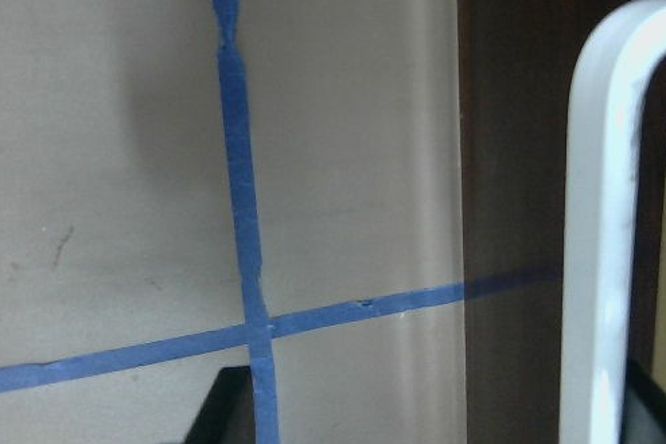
**The gripper must shift which way to line up with the white handle at pixel (602, 238), left or right? Use a full sentence.**
To reach the white handle at pixel (602, 238), the hand has to go right.

**Looking at this wrist-camera photo, should the end effector go up or down to be pointed right at the white handle at pixel (602, 238)? Use a full sentence.**
In this camera frame, the fingers aim at the white handle at pixel (602, 238) once they move up.

